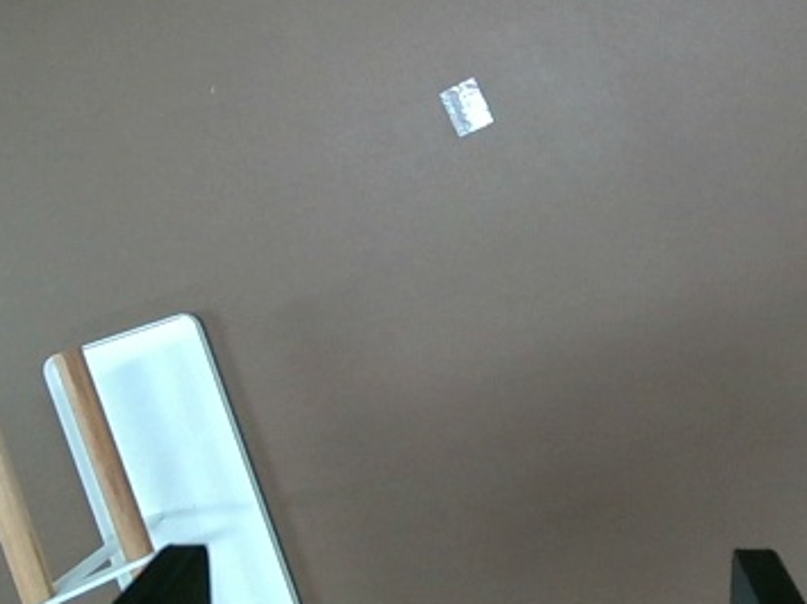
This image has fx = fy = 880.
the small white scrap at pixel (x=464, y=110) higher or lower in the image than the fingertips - higher
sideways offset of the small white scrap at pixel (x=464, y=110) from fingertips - 3 cm to the left
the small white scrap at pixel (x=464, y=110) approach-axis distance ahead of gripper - 40 cm
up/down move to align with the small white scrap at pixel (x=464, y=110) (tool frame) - 10 cm up
